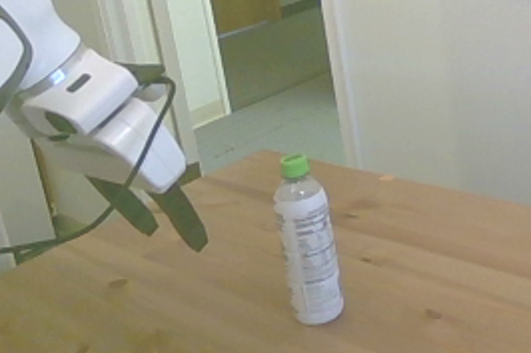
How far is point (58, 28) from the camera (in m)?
0.663
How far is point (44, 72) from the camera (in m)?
0.646
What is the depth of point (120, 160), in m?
0.670
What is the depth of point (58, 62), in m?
0.653
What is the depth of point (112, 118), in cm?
64.7
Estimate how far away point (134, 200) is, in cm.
79.9
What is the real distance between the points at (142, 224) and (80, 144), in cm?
13.6
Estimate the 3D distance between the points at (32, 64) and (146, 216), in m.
0.235
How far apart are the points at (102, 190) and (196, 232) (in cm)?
11.1
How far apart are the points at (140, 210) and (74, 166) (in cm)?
8.6
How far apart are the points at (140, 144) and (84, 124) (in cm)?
4.8
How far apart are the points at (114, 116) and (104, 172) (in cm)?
9.2
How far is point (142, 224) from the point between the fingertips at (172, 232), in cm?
4.1
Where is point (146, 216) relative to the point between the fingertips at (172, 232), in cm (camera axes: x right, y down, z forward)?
-3.3, -1.1, 2.3
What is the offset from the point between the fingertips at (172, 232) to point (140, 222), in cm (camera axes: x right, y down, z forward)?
-3.7, -0.6, 1.8
